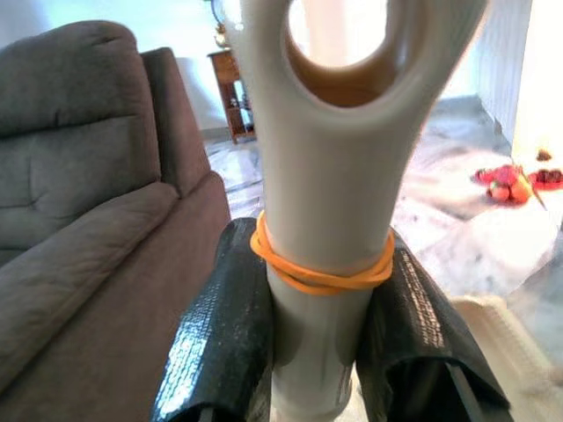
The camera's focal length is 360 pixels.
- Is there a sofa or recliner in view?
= Yes, there is a padded brown-grey seat on the left.
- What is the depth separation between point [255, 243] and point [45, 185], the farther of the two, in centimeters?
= 84
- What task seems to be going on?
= Gripping a pale handle
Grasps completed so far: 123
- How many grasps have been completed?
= 123 grasps
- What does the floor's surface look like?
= The floor is pale and shiny with grey, marble-like veining.
